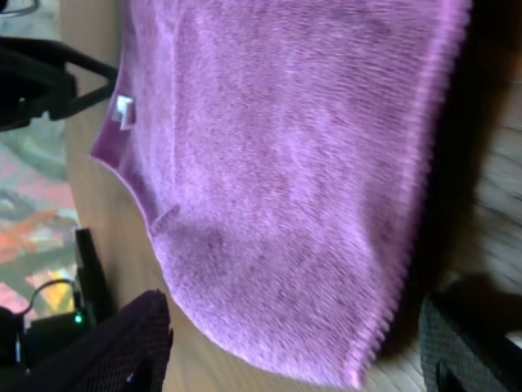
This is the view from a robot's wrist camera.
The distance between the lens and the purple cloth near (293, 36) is 13.0 cm.
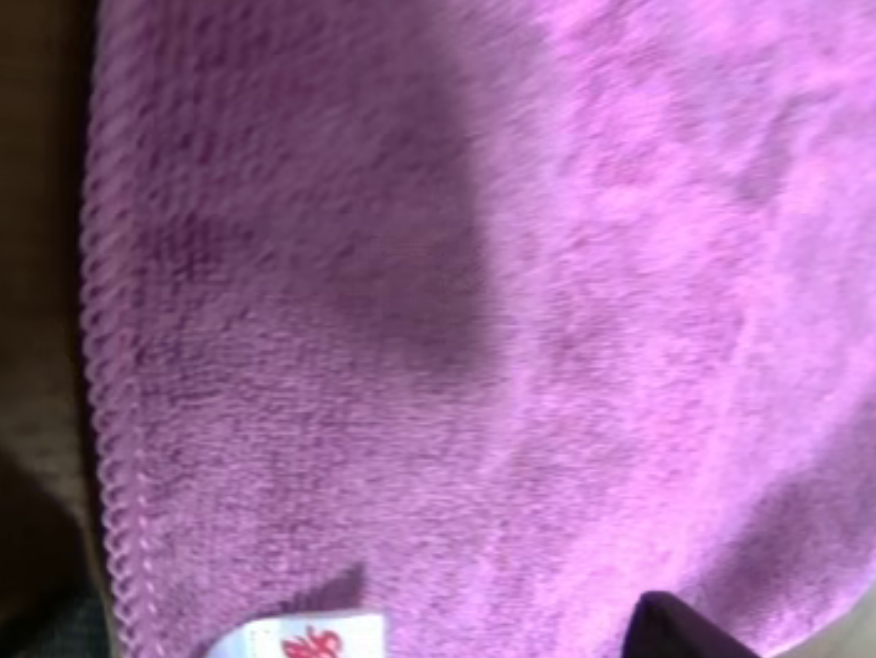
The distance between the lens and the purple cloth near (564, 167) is 12.3 cm.
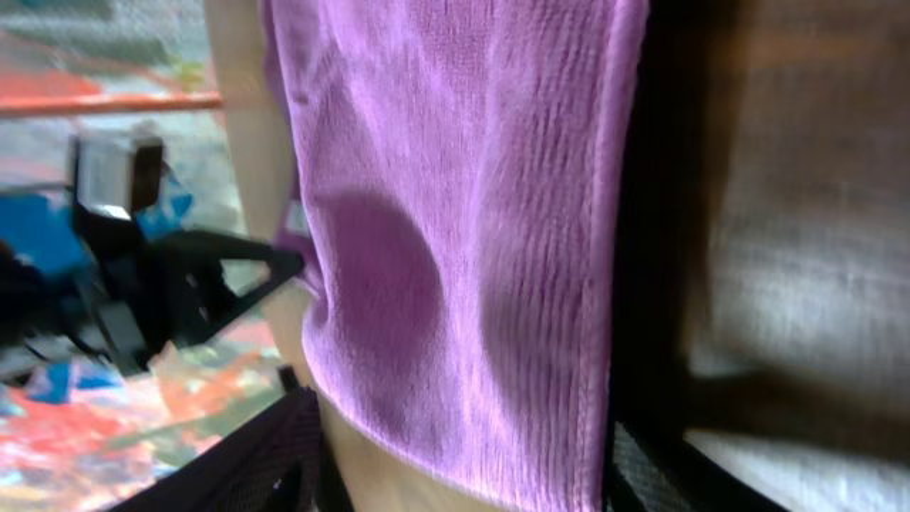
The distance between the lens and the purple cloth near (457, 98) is 12.0 cm.
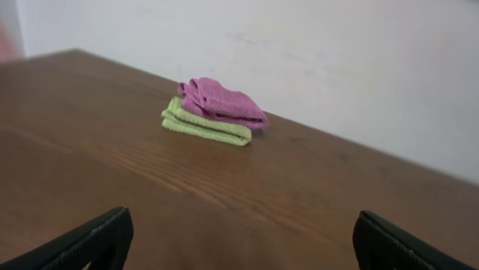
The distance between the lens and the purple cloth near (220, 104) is 41.7 cm.
